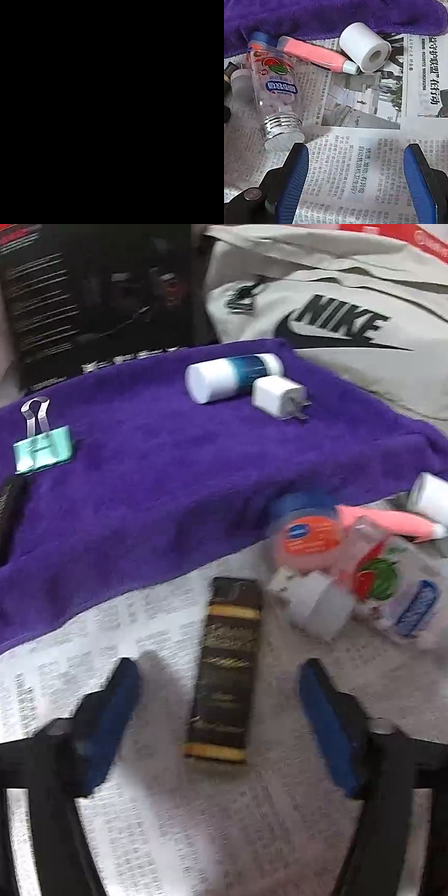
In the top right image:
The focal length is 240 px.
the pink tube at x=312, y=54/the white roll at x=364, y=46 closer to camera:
the white roll
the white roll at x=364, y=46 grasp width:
2.7 centimeters
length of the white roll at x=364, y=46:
4.1 centimeters
